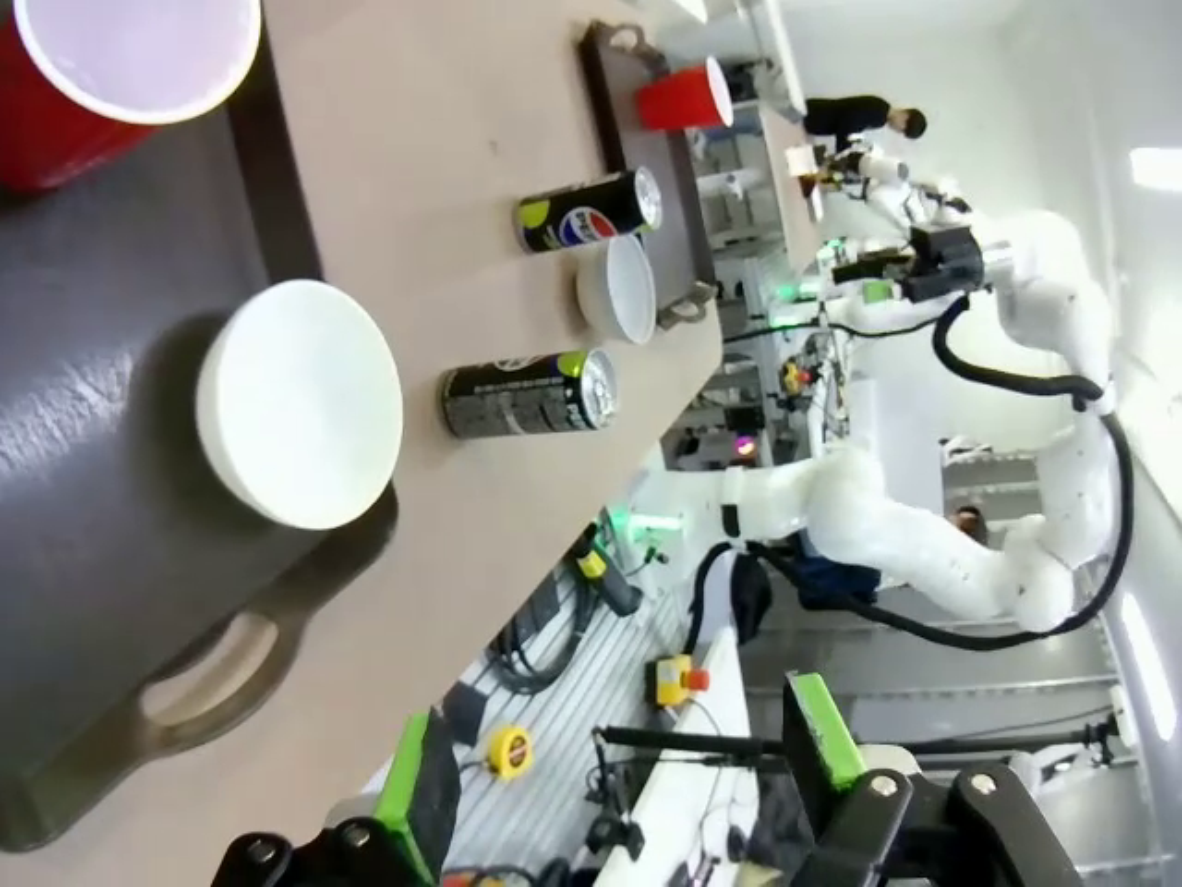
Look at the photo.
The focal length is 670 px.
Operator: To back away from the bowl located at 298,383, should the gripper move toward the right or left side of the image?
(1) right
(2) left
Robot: (1) right
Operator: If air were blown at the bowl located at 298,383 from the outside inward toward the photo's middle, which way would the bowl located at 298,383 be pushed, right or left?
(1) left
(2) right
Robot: (2) right
